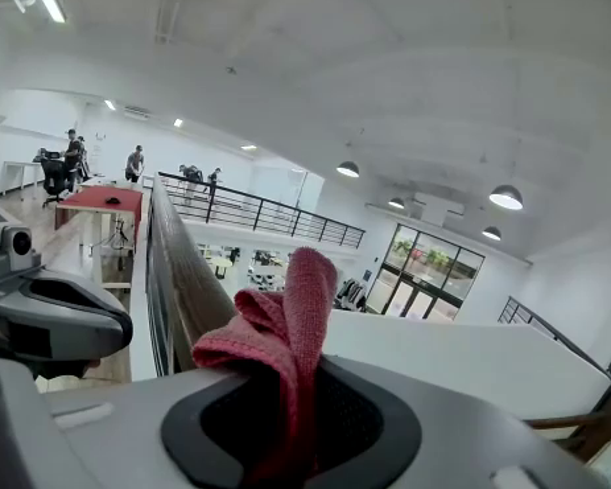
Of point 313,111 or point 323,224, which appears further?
point 323,224

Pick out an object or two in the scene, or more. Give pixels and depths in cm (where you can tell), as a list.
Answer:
- cloth (284, 315)
- rail (176, 288): 23.2 cm

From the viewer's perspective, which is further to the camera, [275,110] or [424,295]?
[424,295]

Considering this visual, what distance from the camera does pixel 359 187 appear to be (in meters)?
6.438

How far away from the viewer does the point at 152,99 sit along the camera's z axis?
8.460ft

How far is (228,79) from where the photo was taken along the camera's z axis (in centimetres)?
302.6

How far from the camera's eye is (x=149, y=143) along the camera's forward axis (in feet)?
17.648

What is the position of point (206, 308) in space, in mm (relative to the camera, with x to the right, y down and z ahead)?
(-112, 71, 203)

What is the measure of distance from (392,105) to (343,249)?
5.013 m

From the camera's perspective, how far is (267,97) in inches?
140.05

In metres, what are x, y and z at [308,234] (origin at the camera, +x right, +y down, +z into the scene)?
(0.084, -0.318, 6.283)

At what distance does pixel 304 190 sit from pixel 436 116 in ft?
14.034

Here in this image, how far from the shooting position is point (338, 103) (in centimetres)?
360.8

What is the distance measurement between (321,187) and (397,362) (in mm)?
5307

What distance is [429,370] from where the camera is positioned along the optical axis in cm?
109.1

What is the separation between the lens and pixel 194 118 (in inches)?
125.93

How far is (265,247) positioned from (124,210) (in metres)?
3.910

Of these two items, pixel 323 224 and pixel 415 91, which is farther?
pixel 323 224
